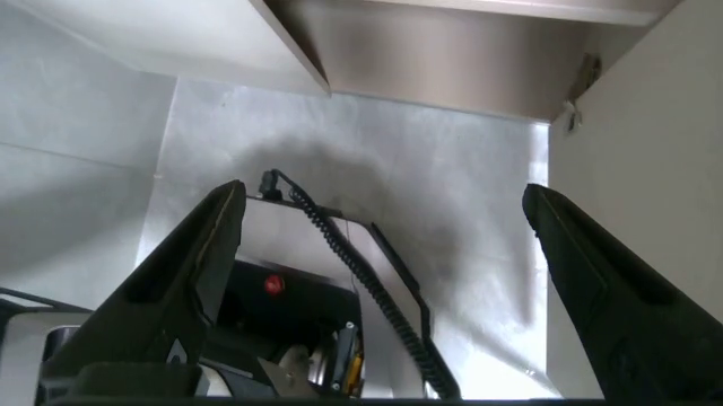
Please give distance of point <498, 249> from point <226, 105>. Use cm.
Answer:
67 cm.
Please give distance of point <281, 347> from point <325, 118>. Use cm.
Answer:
48 cm.
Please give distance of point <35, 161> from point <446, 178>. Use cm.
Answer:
74 cm.
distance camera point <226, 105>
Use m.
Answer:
0.86 m.
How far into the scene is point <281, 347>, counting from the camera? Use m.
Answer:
0.52 m.
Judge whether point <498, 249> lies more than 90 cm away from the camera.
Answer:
No.
